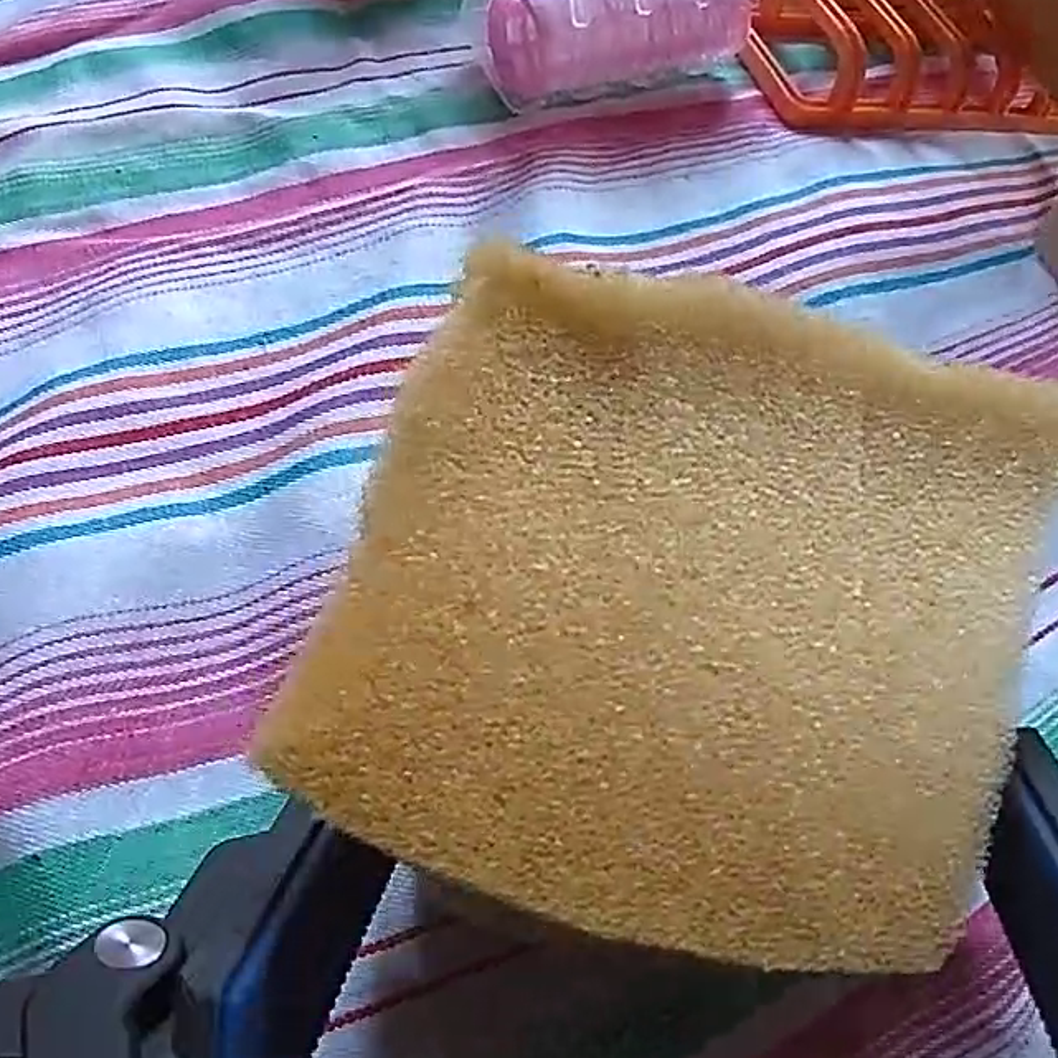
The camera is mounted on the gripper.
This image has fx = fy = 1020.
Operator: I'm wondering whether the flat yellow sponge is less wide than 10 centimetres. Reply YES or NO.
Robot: YES
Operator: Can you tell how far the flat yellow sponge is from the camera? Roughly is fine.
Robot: It's roughly 9 centimetres from the lens.
